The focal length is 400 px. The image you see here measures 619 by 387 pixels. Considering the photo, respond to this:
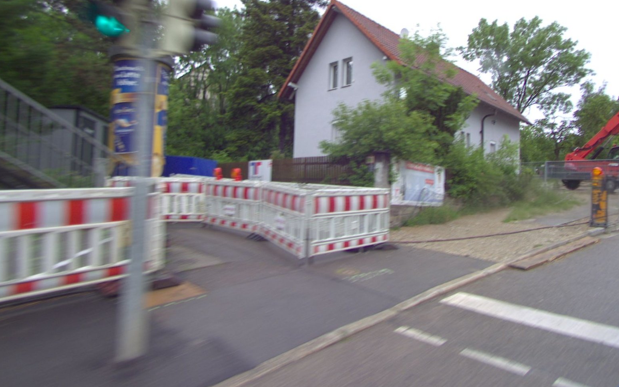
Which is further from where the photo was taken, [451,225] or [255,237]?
[451,225]

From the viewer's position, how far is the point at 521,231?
946cm

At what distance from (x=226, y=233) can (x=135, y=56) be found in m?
5.78

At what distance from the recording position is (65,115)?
12.3m

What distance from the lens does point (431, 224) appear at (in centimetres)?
1038

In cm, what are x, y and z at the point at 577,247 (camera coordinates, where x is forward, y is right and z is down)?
(794, 546, 105)

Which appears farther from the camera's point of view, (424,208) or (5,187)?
(424,208)

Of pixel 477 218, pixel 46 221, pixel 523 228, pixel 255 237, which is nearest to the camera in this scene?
pixel 46 221

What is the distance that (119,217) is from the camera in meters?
4.38

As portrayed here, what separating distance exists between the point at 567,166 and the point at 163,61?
23795 mm

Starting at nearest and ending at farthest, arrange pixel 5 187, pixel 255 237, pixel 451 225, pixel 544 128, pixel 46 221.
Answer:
pixel 46 221
pixel 5 187
pixel 255 237
pixel 451 225
pixel 544 128

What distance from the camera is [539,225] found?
10.4m

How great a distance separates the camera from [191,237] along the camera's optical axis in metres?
8.00

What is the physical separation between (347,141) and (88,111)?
8.54 meters

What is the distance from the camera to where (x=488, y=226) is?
10.2 meters

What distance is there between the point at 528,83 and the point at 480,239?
148 feet

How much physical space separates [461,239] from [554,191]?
7.52 meters

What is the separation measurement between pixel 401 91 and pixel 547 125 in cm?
3959

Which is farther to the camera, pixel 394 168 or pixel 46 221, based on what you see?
pixel 394 168

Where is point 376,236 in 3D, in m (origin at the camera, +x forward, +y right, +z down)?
(7.21, 1.22, 0.74)

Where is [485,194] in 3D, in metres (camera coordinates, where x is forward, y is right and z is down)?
(14.90, 6.71, 0.04)

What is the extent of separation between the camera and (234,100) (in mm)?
21696

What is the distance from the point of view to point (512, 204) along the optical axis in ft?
47.8
